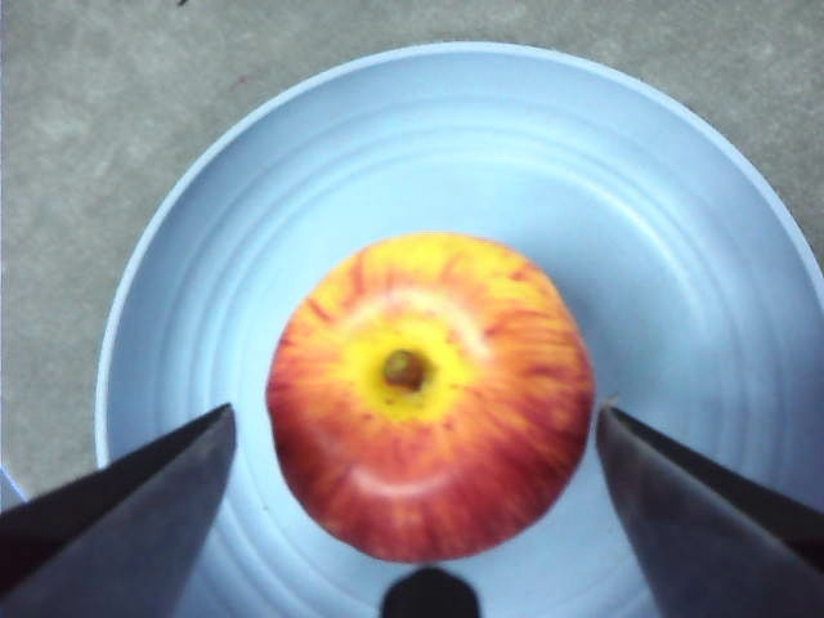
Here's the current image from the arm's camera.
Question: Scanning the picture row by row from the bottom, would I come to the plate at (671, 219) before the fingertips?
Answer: no

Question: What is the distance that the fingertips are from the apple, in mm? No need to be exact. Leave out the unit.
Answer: 27

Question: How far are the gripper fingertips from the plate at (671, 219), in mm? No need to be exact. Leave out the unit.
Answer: 101

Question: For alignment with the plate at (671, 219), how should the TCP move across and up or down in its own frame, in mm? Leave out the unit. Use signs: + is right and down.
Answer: 75, -34

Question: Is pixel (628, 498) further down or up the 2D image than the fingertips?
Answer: down

